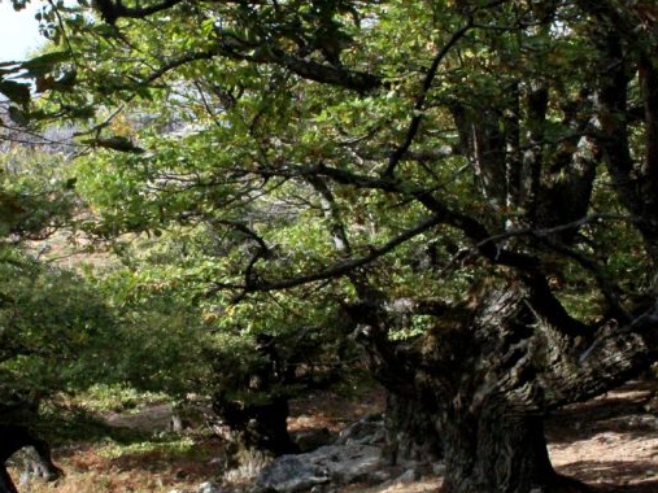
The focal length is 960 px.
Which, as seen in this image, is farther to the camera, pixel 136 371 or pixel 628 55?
pixel 136 371

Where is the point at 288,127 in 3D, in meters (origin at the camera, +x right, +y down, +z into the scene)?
(-0.43, -1.23, 10.08)

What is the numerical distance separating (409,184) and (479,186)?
98.8 inches

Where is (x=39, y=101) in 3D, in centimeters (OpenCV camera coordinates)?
(-290, -145, 953)

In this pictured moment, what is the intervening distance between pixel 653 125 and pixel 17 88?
6.41m

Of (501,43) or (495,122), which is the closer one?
(501,43)

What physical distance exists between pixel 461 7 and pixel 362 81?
149cm

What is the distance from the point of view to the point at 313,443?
2530cm

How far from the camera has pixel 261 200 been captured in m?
17.5

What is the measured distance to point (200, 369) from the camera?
62.6 ft

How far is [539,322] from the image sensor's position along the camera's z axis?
1039 cm

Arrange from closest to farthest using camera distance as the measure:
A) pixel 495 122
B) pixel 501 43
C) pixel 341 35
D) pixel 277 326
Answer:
pixel 341 35, pixel 501 43, pixel 495 122, pixel 277 326

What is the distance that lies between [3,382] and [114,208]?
6754 mm

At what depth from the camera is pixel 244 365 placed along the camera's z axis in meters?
20.2

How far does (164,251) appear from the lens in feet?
63.1

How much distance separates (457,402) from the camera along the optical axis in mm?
11354

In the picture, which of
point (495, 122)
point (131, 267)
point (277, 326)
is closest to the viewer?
point (495, 122)

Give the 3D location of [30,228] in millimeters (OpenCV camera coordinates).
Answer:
(-4768, -287, 15102)

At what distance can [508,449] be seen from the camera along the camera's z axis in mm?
11075

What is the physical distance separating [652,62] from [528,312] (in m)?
3.63

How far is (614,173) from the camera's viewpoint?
965 cm

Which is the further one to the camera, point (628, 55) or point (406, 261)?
point (406, 261)

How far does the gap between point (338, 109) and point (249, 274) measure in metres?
1.91
